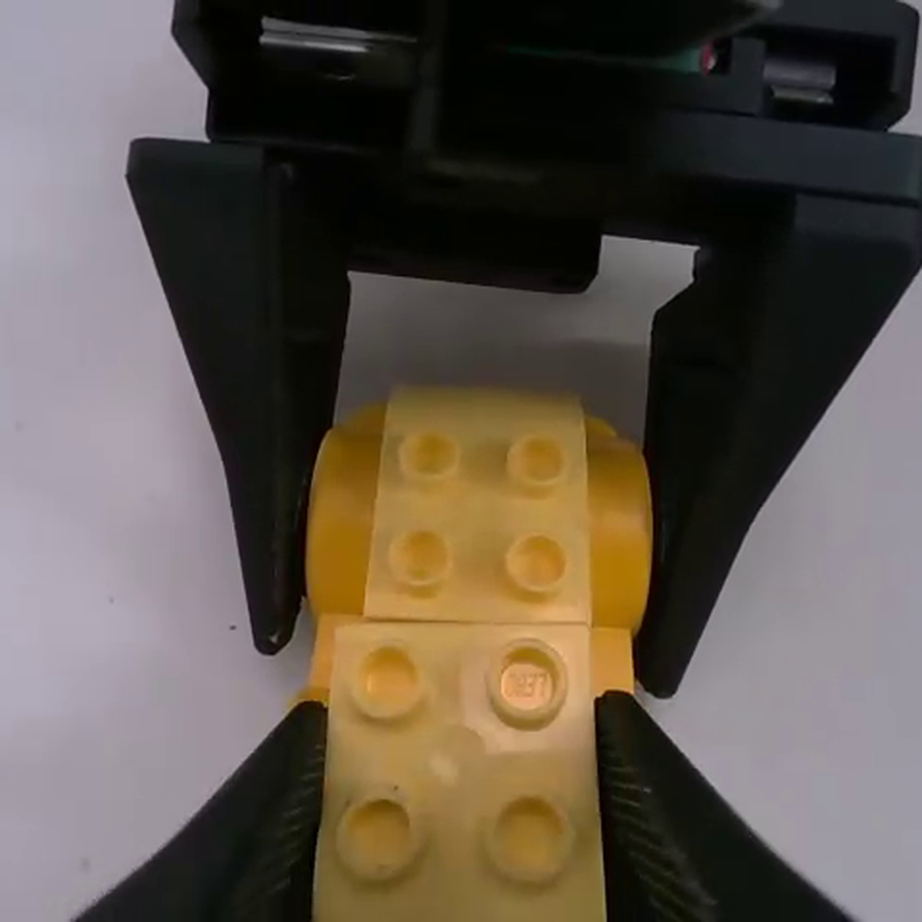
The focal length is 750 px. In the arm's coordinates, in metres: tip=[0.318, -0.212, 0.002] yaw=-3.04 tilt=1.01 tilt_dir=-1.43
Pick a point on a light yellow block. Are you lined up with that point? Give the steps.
Light yellow block: at (461, 807)
Going straight down, the gripper lands at: (462, 740)
Error right in the picture ≈ 0.000 m
Error up in the picture ≈ -0.009 m
Picture right, in the arm's axes = (cos(yaw), sin(yaw)) = (cos(-3.04), sin(-3.04)) = (-0.995, -0.101)
Picture up, in the arm's axes = (-sin(yaw), cos(yaw)) = (0.101, -0.995)
Move = error right · picture right + error up · picture up = 0.000 · (-0.995, -0.101) + (-0.009) · (0.101, -0.995) = (-0.001, 0.009) m
Goal = tip + move = (0.318, -0.212) + (-0.001, 0.009) = (0.317, -0.203) m
Length of the move = √((-0.001)² + 0.009²) = 0.009 m
Lined up (within 0.02 m)? 0.009 < 0.02, so yes
